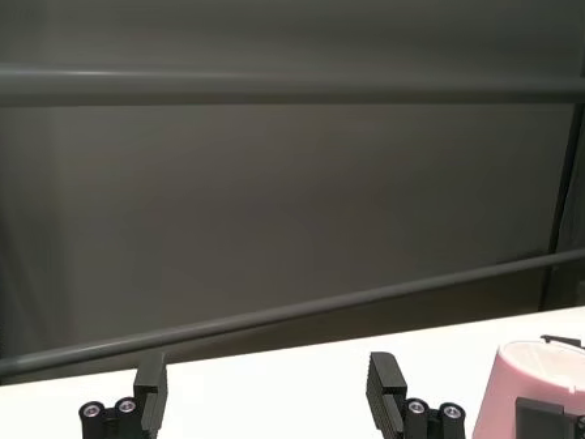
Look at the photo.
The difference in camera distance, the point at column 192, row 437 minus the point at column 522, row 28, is -78.3cm.
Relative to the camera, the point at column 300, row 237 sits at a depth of 98.4cm.
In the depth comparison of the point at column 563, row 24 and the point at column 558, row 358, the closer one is the point at column 558, row 358.
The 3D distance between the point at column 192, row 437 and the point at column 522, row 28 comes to 110.6cm.
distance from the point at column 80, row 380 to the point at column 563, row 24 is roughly 122.7cm
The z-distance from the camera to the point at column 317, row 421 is 37.4cm.
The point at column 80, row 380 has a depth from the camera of 39.7cm.
